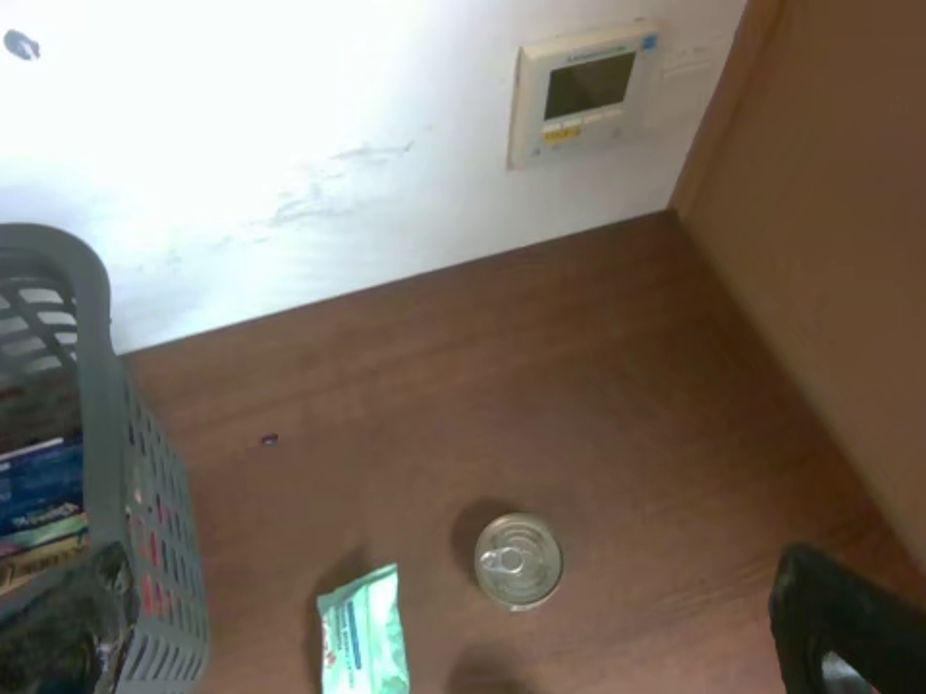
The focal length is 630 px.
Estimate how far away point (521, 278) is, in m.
0.71
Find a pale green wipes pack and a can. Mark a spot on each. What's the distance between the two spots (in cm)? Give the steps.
Pale green wipes pack: at (361, 627), depth ~ 48.5 cm
Can: at (516, 546), depth ~ 52.8 cm
Difference across the image ~ 13.4 cm
Depth difference = 52.8 - 48.5 = 4.3 cm
Total distance = sqrt(difference across the image**2 + depth difference**2) = sqrt(13.4**2 + 4.3**2) = 14.1 cm
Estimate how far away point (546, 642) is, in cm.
52.0
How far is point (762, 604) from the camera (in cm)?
53.8
